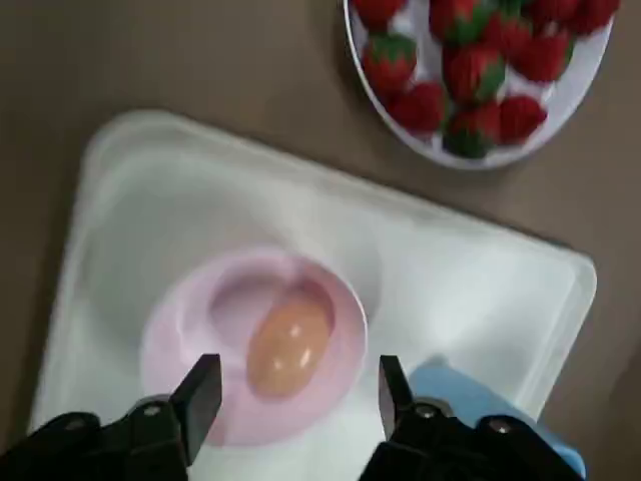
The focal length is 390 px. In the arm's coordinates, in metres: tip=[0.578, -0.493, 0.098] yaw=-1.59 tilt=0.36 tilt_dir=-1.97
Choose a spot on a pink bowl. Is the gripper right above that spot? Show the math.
Pink bowl: pixel (179, 311)
Where the gripper would land: (268, 305)
Offset right in the image ~ -0.047 m
Offset up in the image ~ 0.005 m
Image right, in the arm's axes = (cos(yaw), sin(yaw)) = (cos(-1.59), sin(-1.59)) = (-0.019, -1.000)
Image up, in the arm's axes = (-sin(yaw), cos(yaw)) = (1.000, -0.019)
Move = offset right * image right + offset up * image up = -0.047 * (-0.019, -1.000) + 0.005 * (1.000, -0.019) = (0.006, 0.047) m
New position = tip + move = (0.578, -0.493) + (0.006, 0.047) = (0.584, -0.446) m
Distance to move = sqrt(0.006**2 + 0.047**2) = 0.047 m
Lined up (within 0.02 m)? 0.047 >= 0.02, so no
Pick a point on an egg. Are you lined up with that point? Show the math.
Egg: pixel (287, 347)
Where the gripper would land: (268, 305)
Offset right in the image ~ 0.006 m
Offset up in the image ~ -0.018 m
Image right, in the arm's axes = (cos(yaw), sin(yaw)) = (cos(-1.59), sin(-1.59)) = (-0.019, -1.000)
Image up, in the arm's axes = (-sin(yaw), cos(yaw)) = (1.000, -0.019)
Move = offset right * image right + offset up * image up = 0.006 * (-0.019, -1.000) + (-0.018) * (1.000, -0.019) = (-0.018, -0.006) m
New position = tip + move = (0.578, -0.493) + (-0.018, -0.006) = (0.560, -0.499) m
Distance to move = sqrt((-0.018)**2 + (-0.006)**2) = 0.019 m
Lined up (within 0.02 m)? 0.019 < 0.02, so yes
